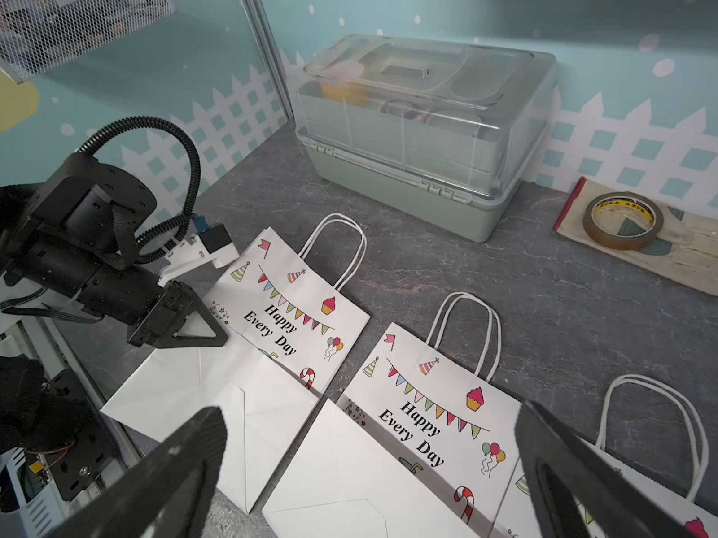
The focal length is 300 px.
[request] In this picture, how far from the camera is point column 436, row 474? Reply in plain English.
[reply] From where the picture was taken, point column 436, row 474 is about 35.4 centimetres away.
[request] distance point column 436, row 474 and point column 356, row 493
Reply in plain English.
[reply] The Euclidean distance from point column 436, row 474 to point column 356, row 493 measures 9.5 centimetres.
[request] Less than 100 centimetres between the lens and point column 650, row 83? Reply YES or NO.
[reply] YES
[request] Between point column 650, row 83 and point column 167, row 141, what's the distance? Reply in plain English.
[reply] The distance separating point column 650, row 83 and point column 167, row 141 is roughly 90.9 centimetres.
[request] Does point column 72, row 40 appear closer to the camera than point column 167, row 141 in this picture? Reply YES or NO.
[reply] YES
